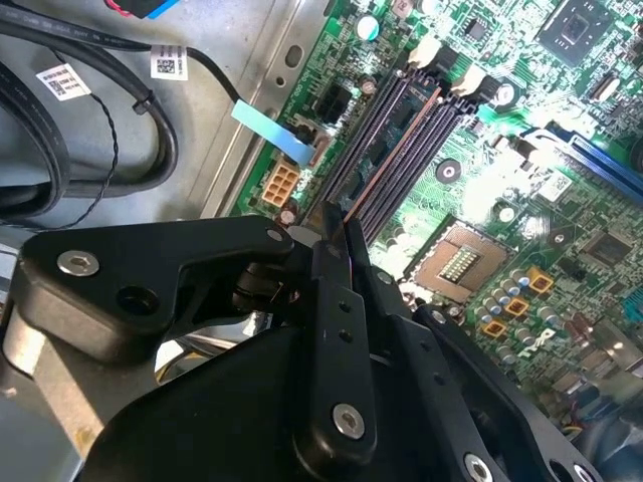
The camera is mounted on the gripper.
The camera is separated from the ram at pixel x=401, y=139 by 6.7 in.
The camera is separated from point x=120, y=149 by 7.4 in.
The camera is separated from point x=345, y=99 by 6.2 in.
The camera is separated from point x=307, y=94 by 6.5 in.
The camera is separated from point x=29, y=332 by 2.7 in.
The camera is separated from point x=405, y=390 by 3.2 in.
